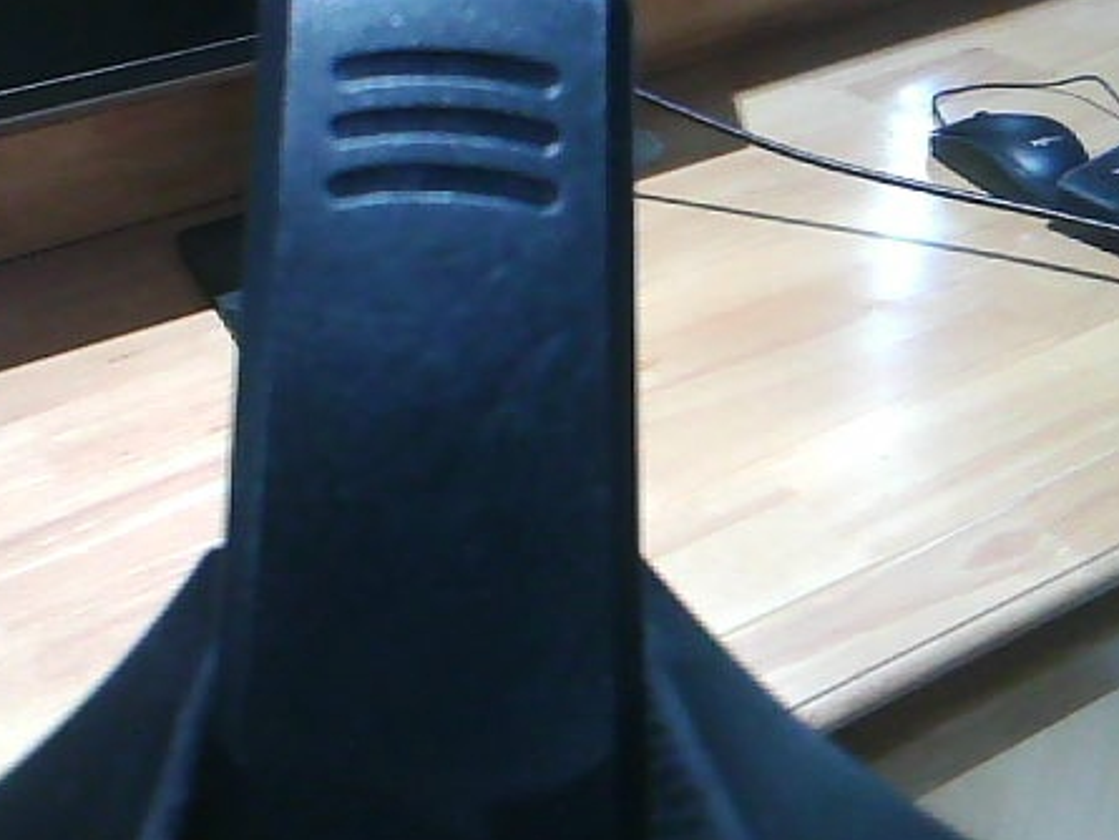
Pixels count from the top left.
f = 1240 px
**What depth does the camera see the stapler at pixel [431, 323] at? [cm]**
9.8 centimeters

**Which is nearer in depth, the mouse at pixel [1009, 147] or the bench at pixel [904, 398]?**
The bench

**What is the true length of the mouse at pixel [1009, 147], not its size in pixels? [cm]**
8.9 centimeters

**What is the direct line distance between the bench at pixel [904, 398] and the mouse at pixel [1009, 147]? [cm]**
24.5 centimeters

